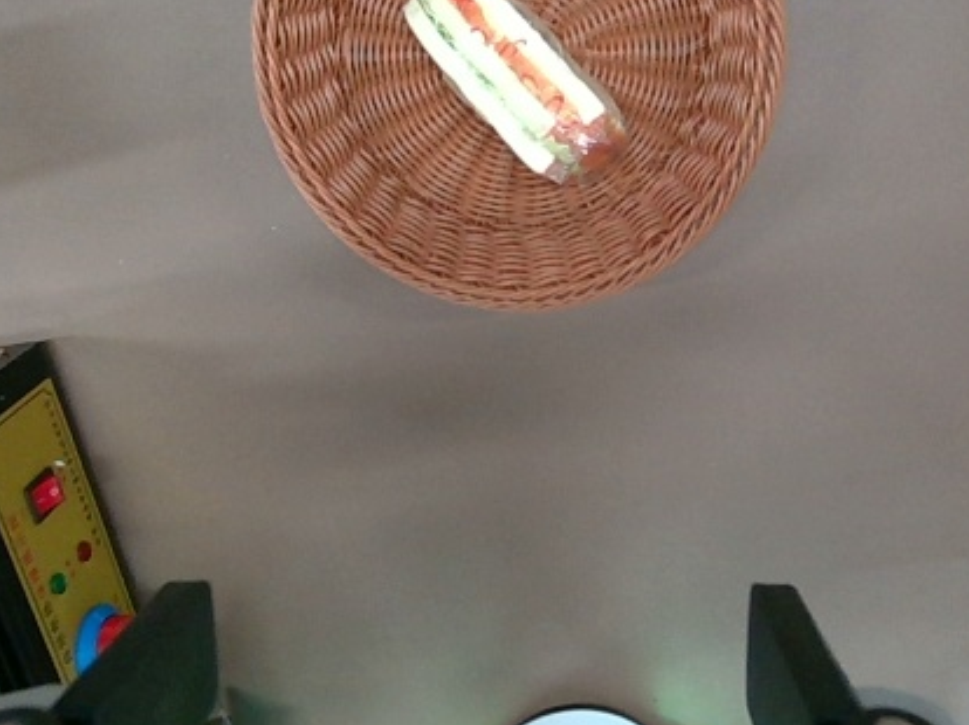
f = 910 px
### How far forward is the round reddish-brown wicker basket near column 352, row 181, measured from the fingertips along where the gripper points? Answer in a sentence.
For the fingertips to be even with the round reddish-brown wicker basket near column 352, row 181, the arm must advance 39.1 cm.

### Horizontal and vertical move so the jaws point at the round reddish-brown wicker basket near column 352, row 181? Answer in a sentence.
The alignment correction needed for the round reddish-brown wicker basket near column 352, row 181 in the gripper frame is 10.7 cm to the left and 6.3 cm up.

### Please report the up or down distance, in the wrist camera image, between the gripper's pointing line and the sandwich near column 511, row 66. Answer in a sentence.
In the wrist camera image, the vertical offset of the sandwich near column 511, row 66 from the gripper's pointing line is 12.3 cm up.

### find the forward offset of the sandwich near column 511, row 66 from the fingertips along the gripper's axis
Answer in a sentence.
The approach-axis offset between the TCP and the sandwich near column 511, row 66 is 31.8 cm.

